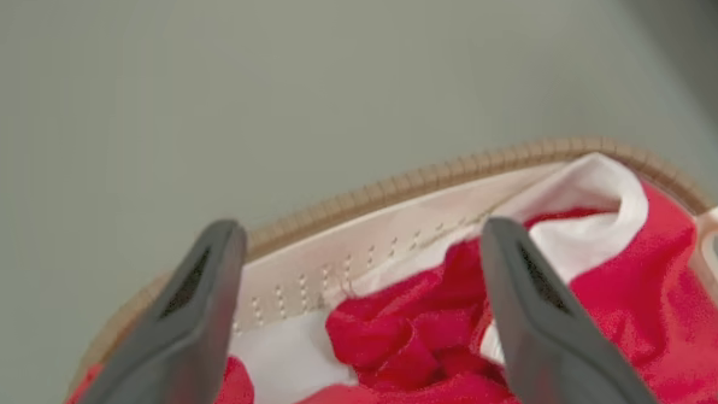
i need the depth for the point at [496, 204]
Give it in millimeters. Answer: 286
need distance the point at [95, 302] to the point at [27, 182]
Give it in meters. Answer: 0.101
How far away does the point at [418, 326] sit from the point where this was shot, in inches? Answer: 11.1
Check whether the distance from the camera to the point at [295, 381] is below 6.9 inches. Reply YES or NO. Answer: NO.
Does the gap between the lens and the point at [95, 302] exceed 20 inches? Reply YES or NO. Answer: NO.
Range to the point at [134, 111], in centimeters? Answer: 42.3
